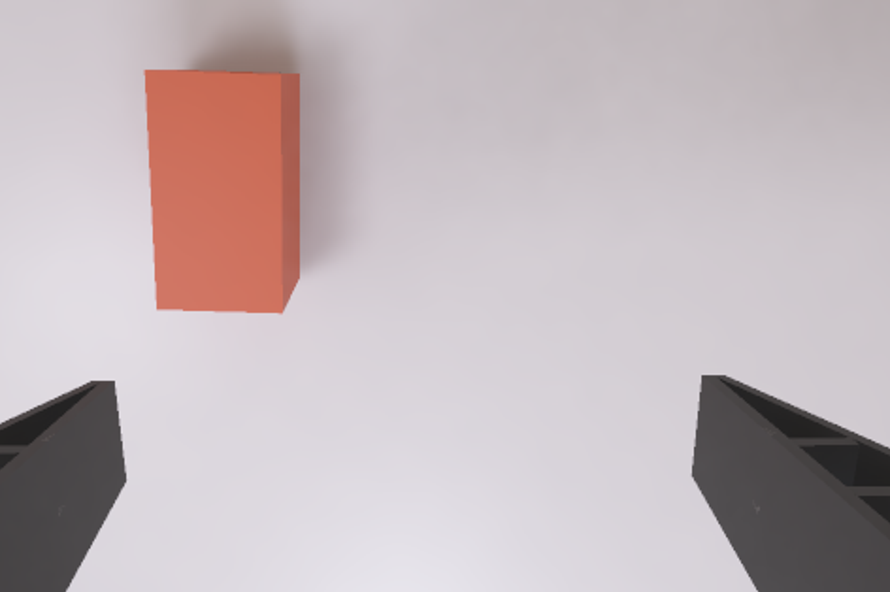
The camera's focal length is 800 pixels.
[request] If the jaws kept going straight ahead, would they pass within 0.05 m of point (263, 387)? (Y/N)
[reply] N
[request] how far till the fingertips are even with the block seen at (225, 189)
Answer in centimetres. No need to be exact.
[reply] 9 cm
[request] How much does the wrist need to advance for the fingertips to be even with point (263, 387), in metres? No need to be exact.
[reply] 0.12 m
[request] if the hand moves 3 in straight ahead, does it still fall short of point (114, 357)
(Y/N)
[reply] Y
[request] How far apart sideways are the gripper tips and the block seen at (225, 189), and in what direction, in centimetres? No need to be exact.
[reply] left by 4 cm
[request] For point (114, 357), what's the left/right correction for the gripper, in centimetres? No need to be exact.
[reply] left by 9 cm
